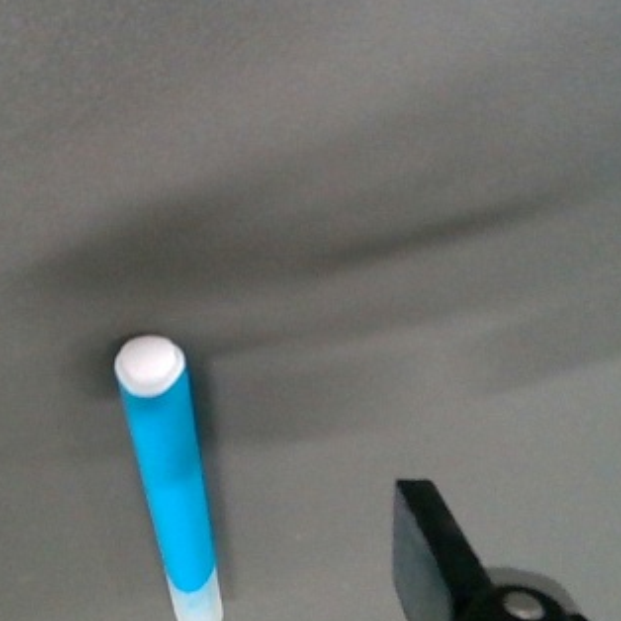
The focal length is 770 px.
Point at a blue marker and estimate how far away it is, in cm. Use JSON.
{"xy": [151, 372], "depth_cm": 16.7}
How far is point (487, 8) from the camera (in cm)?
12.3
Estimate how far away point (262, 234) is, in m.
0.153
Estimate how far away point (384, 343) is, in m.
0.175
